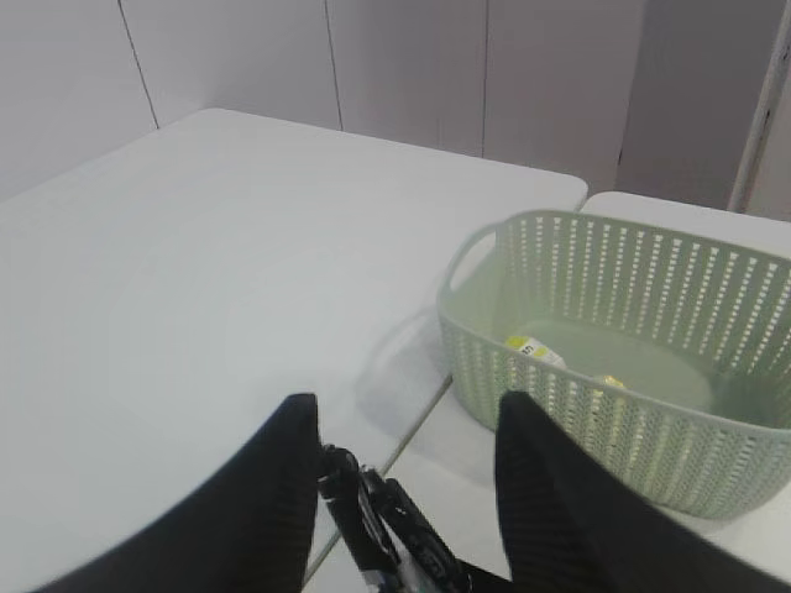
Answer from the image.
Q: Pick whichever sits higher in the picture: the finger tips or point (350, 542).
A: The finger tips.
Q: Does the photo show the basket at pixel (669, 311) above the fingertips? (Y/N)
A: Y.
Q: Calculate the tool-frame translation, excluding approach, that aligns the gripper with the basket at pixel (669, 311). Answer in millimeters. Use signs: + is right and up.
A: (187, -105)
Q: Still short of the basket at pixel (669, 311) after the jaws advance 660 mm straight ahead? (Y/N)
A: N.
